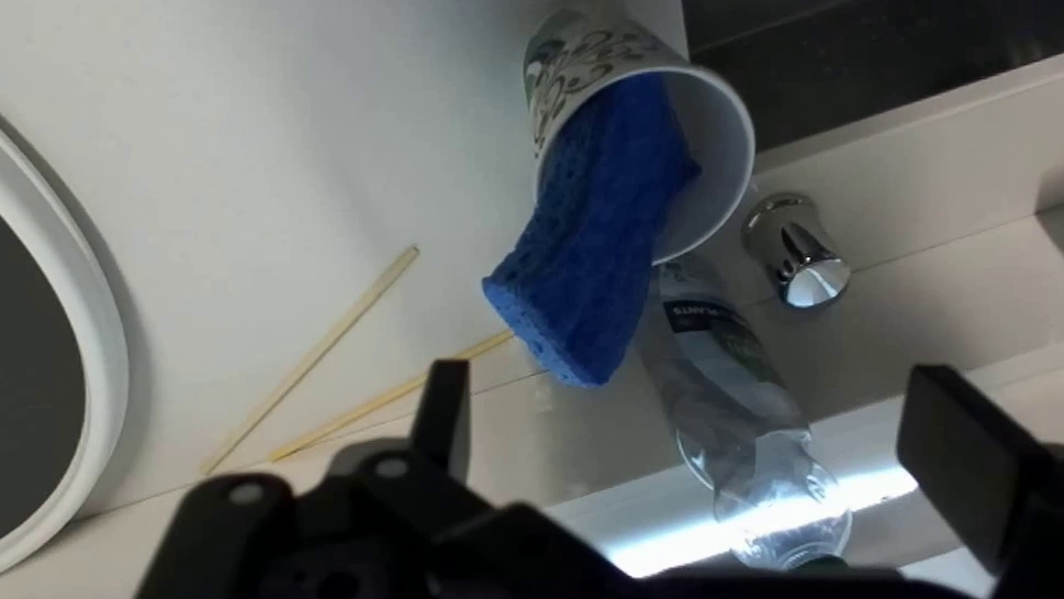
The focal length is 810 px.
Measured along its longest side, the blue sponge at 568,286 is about 4.3 inches.
